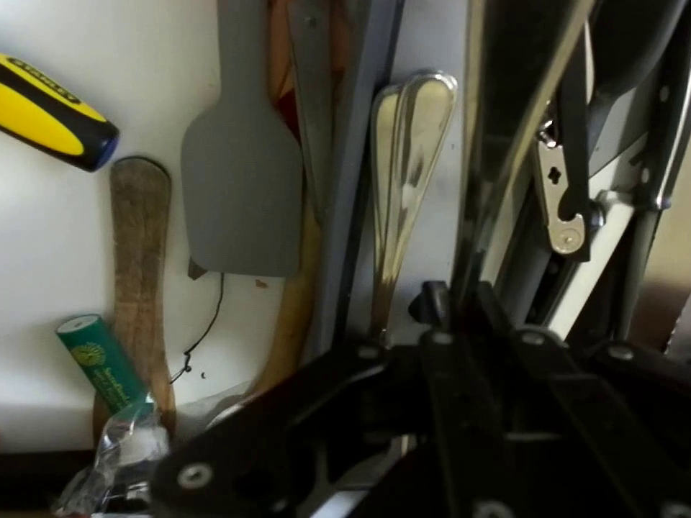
Report the depth value at pixel (457,491).
A: 16 mm
B: 72 mm
C: 34 mm
Answer:
B
Work out how far pixel (663,76) is from the camera's viewpoint.
A: 337 mm
B: 155 mm
C: 228 mm
Answer:
C
Need the camera-distance difference: pixel (631,257) minus pixel (551,375).
A: 635 mm
B: 169 mm
C: 327 mm
Answer:
B
How distant is pixel (458,368) from pixel (663,76)?
A: 196 mm
B: 108 mm
C: 59 mm
Answer:
A
Depth of pixel (141,252) from the viewer?
A: 503 mm
B: 954 mm
C: 1808 mm
D: 266 mm
Answer:
D
How far from the camera would you say pixel (458,368) is?
A: 231 mm
B: 108 mm
Answer:
B
